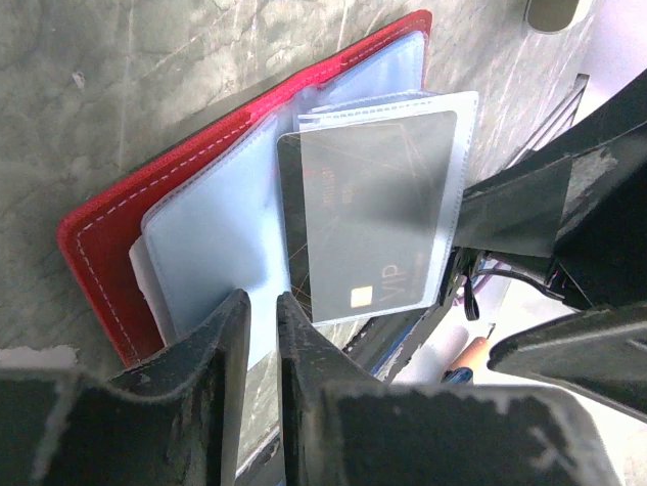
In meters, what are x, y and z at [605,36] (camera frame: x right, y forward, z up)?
(0.317, 0.530, 0.233)

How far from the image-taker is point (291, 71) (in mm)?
132

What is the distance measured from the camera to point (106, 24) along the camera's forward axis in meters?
0.082

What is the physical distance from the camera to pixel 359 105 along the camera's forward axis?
13.2cm

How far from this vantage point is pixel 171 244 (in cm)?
10.3

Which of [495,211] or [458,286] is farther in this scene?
[458,286]

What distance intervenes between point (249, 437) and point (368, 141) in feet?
0.503

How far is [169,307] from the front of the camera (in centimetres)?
11.1

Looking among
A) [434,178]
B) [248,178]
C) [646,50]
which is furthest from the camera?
[646,50]

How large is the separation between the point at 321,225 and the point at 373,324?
154mm

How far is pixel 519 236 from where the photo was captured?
0.180 metres

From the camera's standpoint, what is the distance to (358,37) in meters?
0.153

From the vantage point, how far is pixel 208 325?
10.6cm

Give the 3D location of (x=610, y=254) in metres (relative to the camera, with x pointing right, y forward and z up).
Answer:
(0.112, 0.184, -0.004)

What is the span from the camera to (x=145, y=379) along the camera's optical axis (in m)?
0.073

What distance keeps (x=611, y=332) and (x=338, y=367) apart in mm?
82

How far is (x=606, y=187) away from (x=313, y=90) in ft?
0.385

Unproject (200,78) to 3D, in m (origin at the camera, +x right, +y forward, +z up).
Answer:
(-0.030, 0.106, 0.040)

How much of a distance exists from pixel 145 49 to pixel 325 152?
5.9cm

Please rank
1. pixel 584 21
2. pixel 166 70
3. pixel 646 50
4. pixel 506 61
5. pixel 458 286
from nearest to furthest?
pixel 166 70 → pixel 506 61 → pixel 458 286 → pixel 584 21 → pixel 646 50

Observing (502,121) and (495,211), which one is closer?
(495,211)

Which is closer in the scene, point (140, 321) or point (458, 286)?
point (140, 321)

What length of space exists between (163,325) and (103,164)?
0.144 feet
